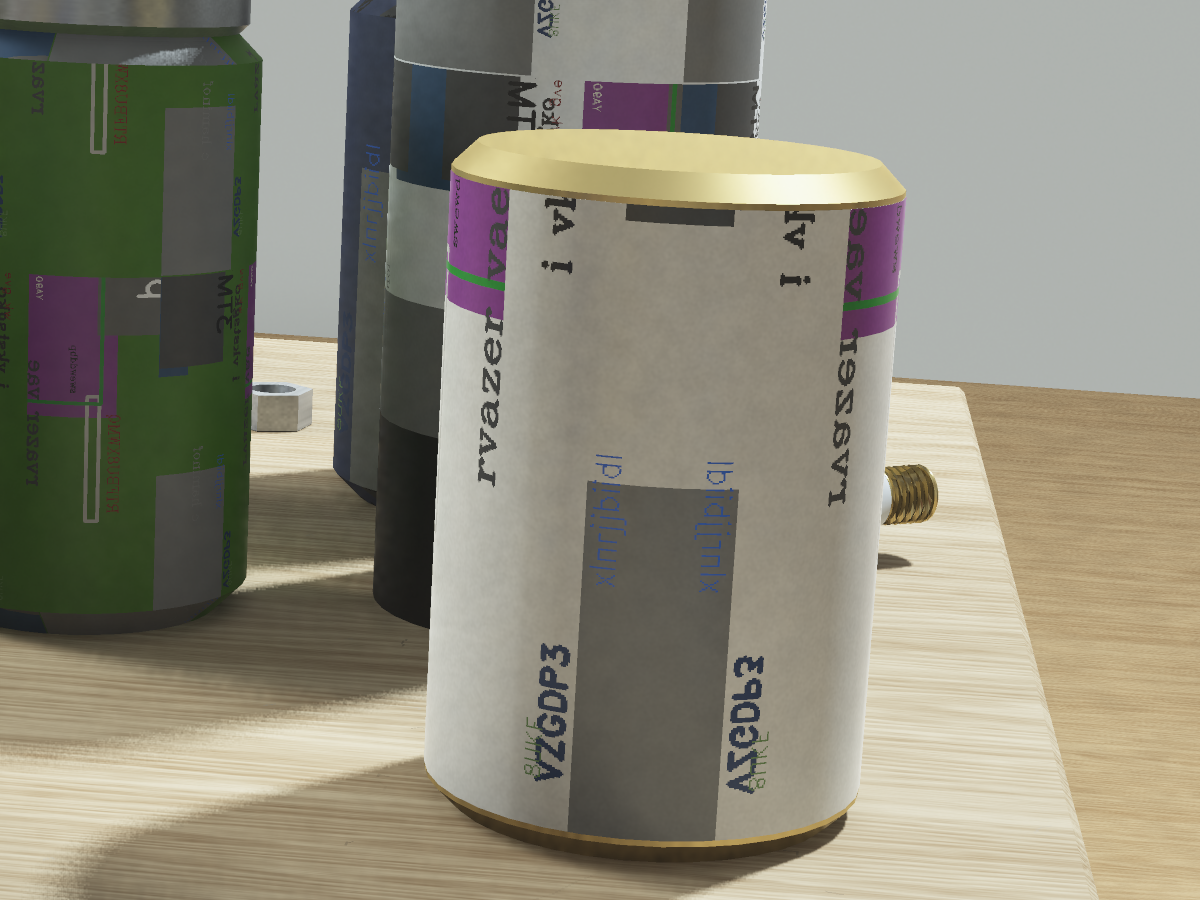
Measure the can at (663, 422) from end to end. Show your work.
True size ~ 12.2 cm
Edges: (638, 860), (681, 133)
Size in pixels = sqrt((681 - 638)**2 + (860 - 133)**2) = 728 px
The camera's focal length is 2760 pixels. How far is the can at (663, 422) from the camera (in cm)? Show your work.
Distance from the camera = focal length * true size / size in pixels = 2760 * 12.2 / 728 = 46.3 cm
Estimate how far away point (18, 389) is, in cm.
53.2
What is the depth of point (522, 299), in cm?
42.6
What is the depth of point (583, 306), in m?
0.420
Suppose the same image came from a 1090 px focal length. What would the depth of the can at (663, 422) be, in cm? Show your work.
Distance from the camera = focal length * true size / size in pixels = 1090 * 12.2 / 728 = 18.3 cm
